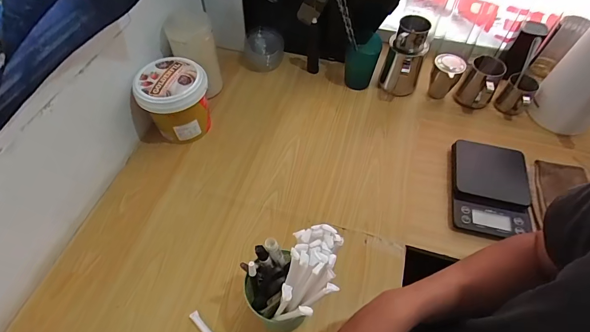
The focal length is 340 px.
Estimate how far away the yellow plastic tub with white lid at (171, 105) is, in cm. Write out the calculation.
Edge pixels: (172, 56), (172, 142)
Real span ≈ 17.1 cm
Apparent span = 142 − 56 = 86 px
Depth = focal length × real span / apparent span = 340 × 17.1 / 86 = 67.6 cm
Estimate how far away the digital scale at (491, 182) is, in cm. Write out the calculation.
Edge pixels: (491, 145), (491, 236)
Real span ≈ 16.7 cm
Apparent span = 236 − 145 = 91 px
Depth = focal length × real span / apparent span = 340 × 16.7 / 91 = 62.4 cm
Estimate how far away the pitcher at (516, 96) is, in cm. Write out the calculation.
Edge pixels: (529, 75), (504, 114)
Real span ≈ 10.0 cm
Apparent span = √((529 − 504)² + (114 − 75)²) = 46 px
Depth = focal length × real span / apparent span = 340 × 10.0 / 46 = 73.9 cm
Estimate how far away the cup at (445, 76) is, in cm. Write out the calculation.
Edge pixels: (451, 53), (440, 99)
Real span ≈ 10.2 cm
Apparent span = √((451 − 440)² + (99 − 53)²) = 47 px
Depth = focal length × real span / apparent span = 340 × 10.2 / 47 = 73.8 cm
